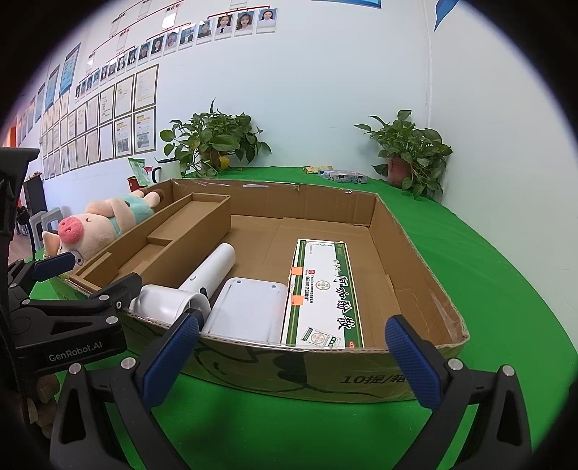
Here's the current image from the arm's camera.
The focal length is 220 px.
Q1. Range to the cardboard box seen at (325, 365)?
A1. 11.2 cm

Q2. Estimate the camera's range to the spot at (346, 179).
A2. 89.8 cm

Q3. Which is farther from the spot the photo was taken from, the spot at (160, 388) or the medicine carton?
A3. The medicine carton

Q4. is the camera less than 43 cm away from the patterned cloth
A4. Not in the image

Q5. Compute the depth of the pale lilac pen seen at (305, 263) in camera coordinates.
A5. Not in the image

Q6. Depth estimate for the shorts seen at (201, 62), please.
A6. Not found

